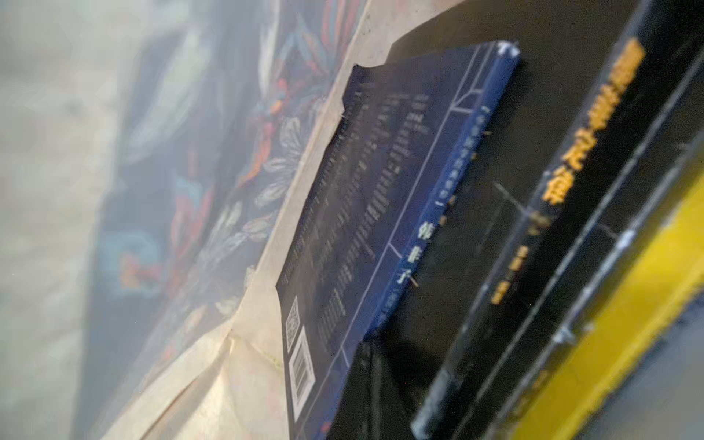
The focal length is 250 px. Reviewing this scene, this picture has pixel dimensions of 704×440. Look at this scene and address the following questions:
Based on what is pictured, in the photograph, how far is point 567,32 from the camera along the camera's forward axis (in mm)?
65

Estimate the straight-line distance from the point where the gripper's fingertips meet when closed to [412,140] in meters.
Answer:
0.080

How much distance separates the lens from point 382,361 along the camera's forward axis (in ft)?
0.260

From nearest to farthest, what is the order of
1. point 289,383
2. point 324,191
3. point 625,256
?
1. point 625,256
2. point 289,383
3. point 324,191

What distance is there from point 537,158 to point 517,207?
1.3 cm

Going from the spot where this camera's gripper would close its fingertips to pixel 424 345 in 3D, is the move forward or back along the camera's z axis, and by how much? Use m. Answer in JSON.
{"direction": "back", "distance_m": 0.019}

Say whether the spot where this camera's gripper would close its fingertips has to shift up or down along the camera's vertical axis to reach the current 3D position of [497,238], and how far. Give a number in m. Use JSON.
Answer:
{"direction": "up", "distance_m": 0.044}

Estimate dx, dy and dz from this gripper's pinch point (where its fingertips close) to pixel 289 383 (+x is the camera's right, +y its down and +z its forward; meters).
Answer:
(-0.036, 0.025, 0.023)

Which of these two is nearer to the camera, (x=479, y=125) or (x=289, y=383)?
(x=479, y=125)

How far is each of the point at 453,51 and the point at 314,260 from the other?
0.114 m

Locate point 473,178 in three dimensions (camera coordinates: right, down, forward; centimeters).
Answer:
(3.5, -1.1, 7.9)

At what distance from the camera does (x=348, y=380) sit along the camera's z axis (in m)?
0.071

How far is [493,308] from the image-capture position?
7.0cm

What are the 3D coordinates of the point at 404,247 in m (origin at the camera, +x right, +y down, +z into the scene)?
(0.015, 0.011, 0.087)

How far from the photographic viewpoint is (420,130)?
0.313 feet

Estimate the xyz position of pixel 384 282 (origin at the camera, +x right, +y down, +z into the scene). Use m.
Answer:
(0.008, 0.023, 0.090)

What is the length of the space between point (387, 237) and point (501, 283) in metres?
0.041

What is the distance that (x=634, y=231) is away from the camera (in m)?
0.059

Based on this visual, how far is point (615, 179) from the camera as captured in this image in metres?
0.062

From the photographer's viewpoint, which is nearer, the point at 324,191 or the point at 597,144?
the point at 597,144

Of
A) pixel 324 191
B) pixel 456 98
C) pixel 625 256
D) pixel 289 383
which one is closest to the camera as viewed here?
pixel 625 256

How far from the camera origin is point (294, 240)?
0.188 metres

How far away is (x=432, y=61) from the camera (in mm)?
99

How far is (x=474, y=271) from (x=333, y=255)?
0.231ft

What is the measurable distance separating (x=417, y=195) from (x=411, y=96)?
4.4 centimetres

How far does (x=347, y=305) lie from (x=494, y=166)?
0.073 meters
